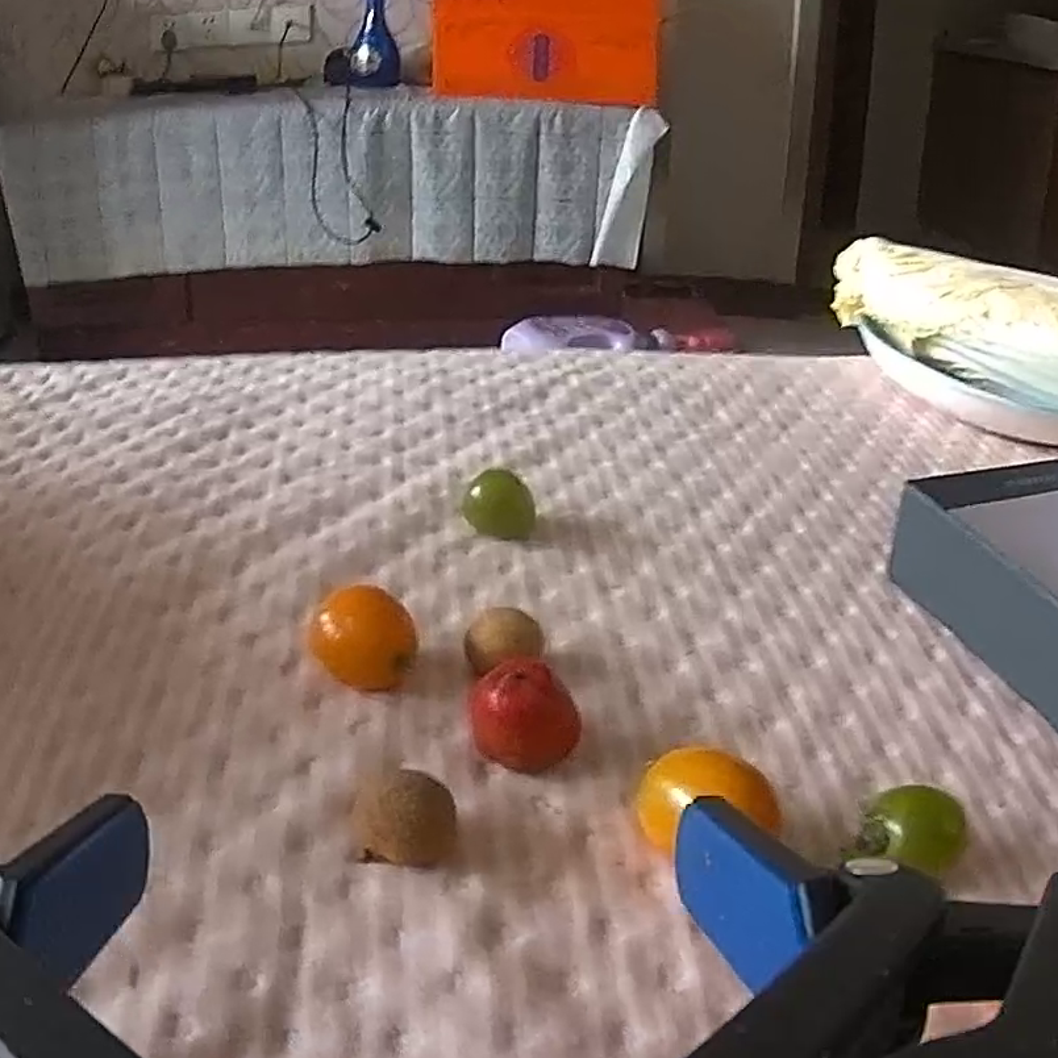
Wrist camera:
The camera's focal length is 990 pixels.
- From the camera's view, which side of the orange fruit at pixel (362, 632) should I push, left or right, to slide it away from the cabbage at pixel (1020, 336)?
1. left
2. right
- 2
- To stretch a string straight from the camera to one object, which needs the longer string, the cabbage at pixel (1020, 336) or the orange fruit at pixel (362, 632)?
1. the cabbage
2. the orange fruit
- 1
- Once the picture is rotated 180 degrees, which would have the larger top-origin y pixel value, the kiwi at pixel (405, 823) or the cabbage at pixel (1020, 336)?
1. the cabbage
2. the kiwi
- 1
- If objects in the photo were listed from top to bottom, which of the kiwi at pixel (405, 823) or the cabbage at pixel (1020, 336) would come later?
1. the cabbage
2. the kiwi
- 2
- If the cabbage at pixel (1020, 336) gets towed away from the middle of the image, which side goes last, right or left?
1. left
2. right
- 1
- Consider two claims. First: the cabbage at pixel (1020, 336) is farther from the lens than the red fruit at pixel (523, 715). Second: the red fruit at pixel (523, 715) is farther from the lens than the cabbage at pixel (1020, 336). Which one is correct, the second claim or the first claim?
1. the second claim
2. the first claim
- 2
